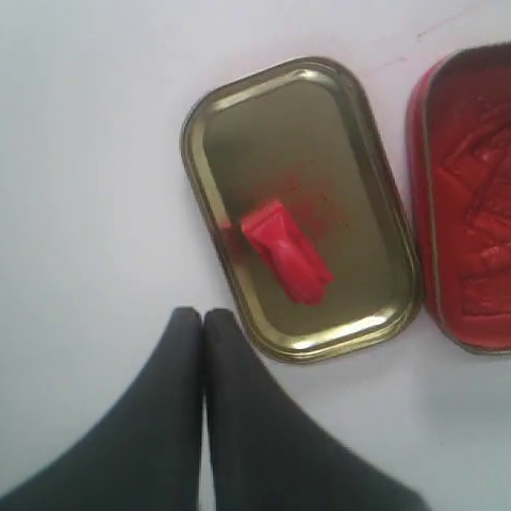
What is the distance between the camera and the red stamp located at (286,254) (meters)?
About 0.247 meters.

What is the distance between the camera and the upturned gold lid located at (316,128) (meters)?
About 0.252 meters.

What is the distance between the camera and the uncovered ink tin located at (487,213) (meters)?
About 0.247 meters.

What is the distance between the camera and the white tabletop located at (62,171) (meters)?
About 0.263 meters.

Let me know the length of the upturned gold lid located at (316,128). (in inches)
About 5.6 inches.

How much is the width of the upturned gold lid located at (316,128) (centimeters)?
About 9.0 centimeters.

